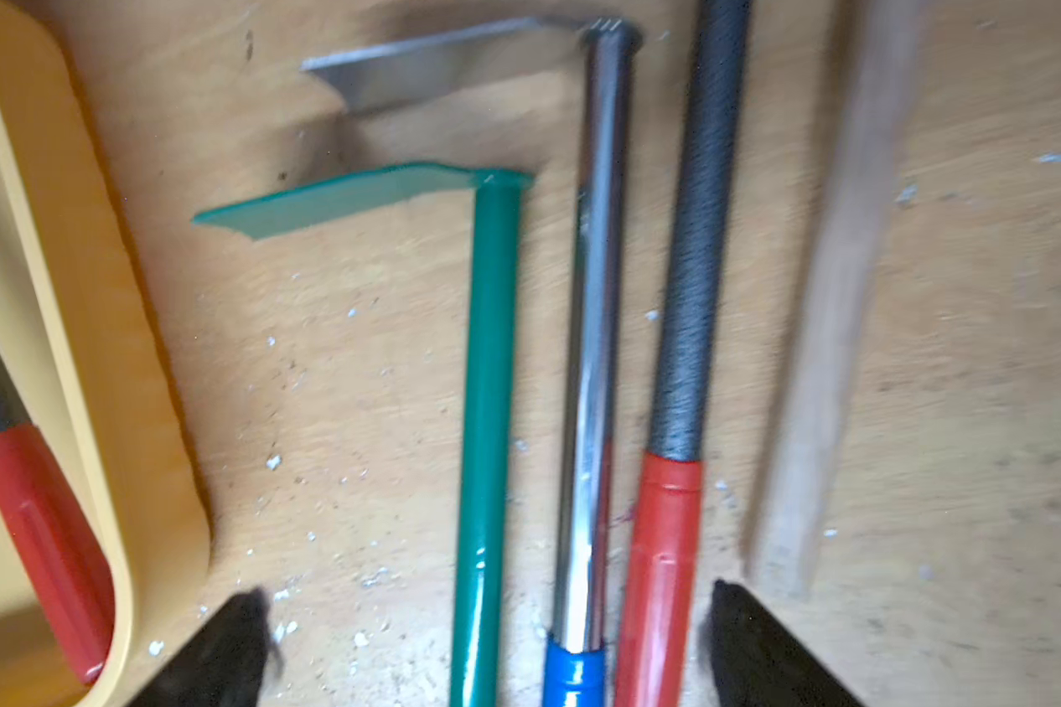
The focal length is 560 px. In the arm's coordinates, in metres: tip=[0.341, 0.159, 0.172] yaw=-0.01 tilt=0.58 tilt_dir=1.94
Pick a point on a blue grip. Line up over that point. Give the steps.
Blue grip: pixel (571, 696)
Going straight down, the gripper lands at: (558, 455)
Offset right in the picture ≈ 0.005 m
Offset up in the picture ≈ -0.091 m
Picture right, in the arm's axes = (cos(yaw), sin(yaw)) = (cos(-0.01), sin(-0.01)) = (1.000, -0.010)
Picture up, in the arm's axes = (-sin(yaw), cos(yaw)) = (0.010, 1.000)
Move = offset right × picture right + offset up × picture up = 0.005 × (1.000, -0.010) + (-0.091) × (0.010, 1.000) = (0.004, -0.091) m
New position = tip + move = (0.341, 0.159) + (0.004, -0.091) = (0.345, 0.068) m
Distance to move = √(0.004² + (-0.091)²) = 0.091 m
Lined up already (within 0.02 m)? 0.091 ≥ 0.02, so no
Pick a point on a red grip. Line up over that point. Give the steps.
Red grip: pixel (57, 546)
Going straight down, the gripper lands at: (558, 455)
Offset right in the picture ≈ -0.208 m
Offset up in the picture ≈ -0.038 m
Picture right, in the arm's axes = (cos(yaw), sin(yaw)) = (cos(-0.01), sin(-0.01)) = (1.000, -0.010)
Picture up, in the arm's axes = (-sin(yaw), cos(yaw)) = (0.010, 1.000)
Move = offset right × picture right + offset up × picture up = -0.208 × (1.000, -0.010) + (-0.038) × (0.010, 1.000) = (-0.208, -0.036) m
New position = tip + move = (0.341, 0.159) + (-0.208, -0.036) = (0.133, 0.123) m
Distance to move = √((-0.208)² + (-0.036)²) = 0.211 m
Lined up already (within 0.02 m)? 0.211 ≥ 0.02, so no
